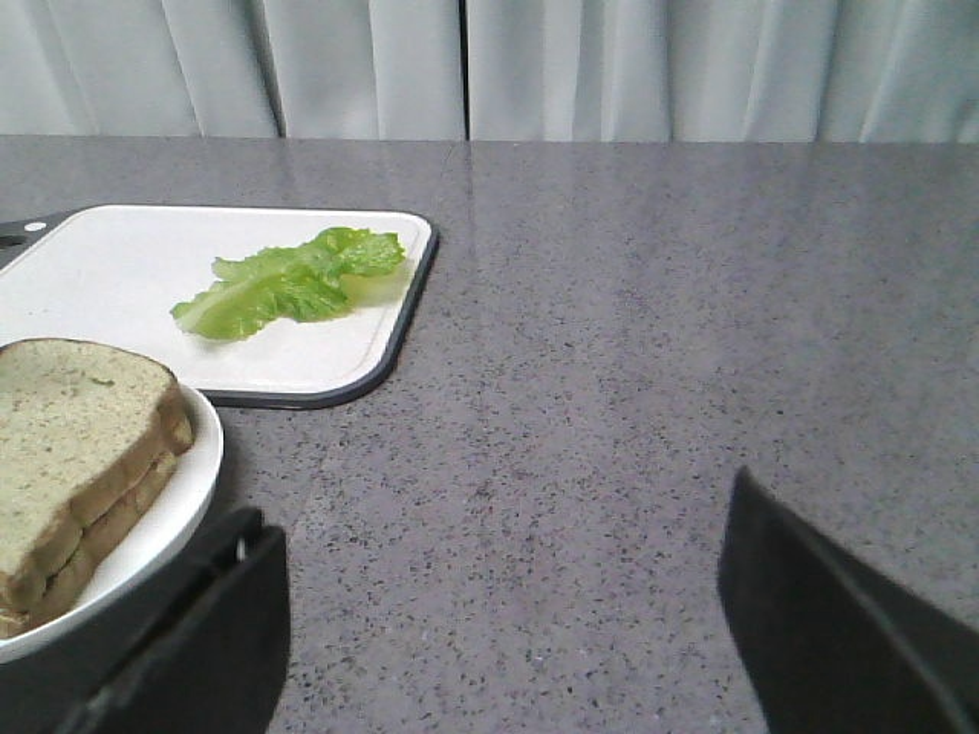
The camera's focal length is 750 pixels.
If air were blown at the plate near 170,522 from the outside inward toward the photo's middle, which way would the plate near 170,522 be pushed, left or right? Right.
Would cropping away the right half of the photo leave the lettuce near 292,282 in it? Yes.
